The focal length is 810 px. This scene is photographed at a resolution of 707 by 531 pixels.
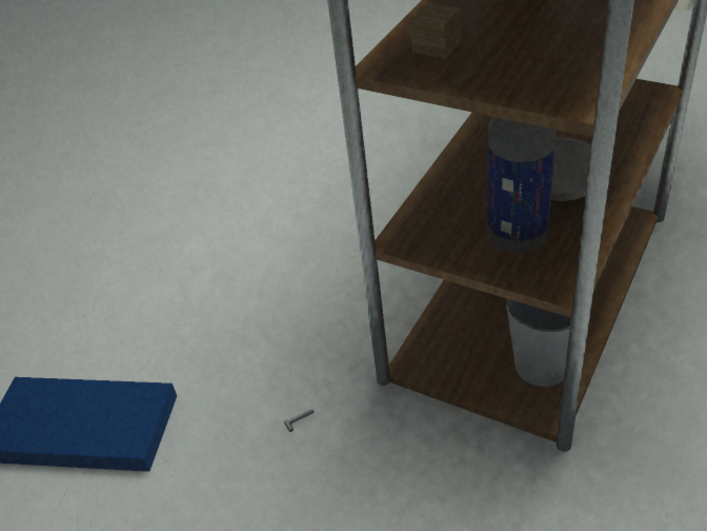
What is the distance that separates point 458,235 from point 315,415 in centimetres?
27.5

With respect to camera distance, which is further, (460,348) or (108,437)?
(460,348)

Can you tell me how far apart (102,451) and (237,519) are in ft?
0.56

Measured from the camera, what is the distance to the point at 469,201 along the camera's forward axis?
85.2 cm

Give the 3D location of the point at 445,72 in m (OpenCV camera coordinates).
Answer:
(0.076, -0.160, 0.668)

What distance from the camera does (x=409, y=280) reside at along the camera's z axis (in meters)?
1.07

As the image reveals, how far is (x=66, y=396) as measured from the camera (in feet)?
3.13

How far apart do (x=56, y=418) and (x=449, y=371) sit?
0.45 m

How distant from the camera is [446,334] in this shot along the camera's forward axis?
98.2 cm

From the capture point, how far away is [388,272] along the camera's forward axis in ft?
3.57

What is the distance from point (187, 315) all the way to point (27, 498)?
29.2cm

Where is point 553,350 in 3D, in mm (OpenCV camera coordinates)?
(213, 90, 853)

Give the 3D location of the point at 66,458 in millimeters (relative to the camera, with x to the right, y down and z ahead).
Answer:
(-314, 212, 899)

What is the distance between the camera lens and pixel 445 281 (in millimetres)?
1048

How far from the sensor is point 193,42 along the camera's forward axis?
5.342ft

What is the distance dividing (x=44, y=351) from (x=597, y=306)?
698 mm

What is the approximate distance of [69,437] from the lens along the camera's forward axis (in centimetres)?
91.0

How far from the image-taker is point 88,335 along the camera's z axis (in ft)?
3.47

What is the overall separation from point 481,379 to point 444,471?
12.2 cm
